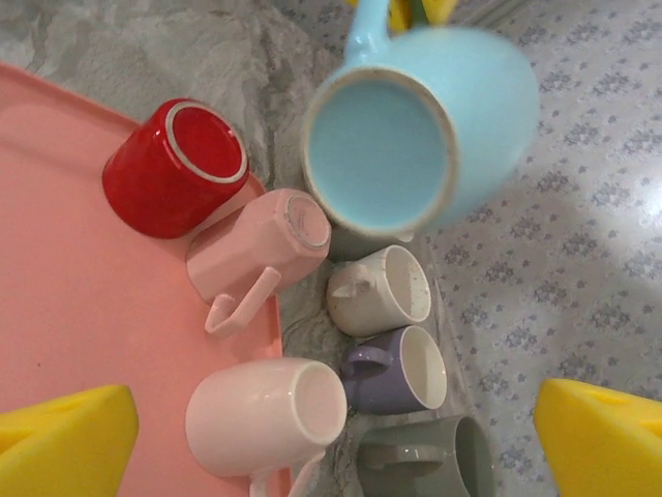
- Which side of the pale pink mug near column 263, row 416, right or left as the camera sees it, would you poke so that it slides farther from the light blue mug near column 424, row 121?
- Right.
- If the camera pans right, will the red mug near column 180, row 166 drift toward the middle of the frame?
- No.
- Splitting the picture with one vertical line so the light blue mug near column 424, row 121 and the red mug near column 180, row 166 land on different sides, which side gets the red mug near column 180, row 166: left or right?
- Left.
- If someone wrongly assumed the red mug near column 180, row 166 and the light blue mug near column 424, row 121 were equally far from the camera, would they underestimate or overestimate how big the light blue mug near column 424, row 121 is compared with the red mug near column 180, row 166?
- Overestimate.
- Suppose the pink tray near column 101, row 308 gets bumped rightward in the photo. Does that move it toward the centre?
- Yes.
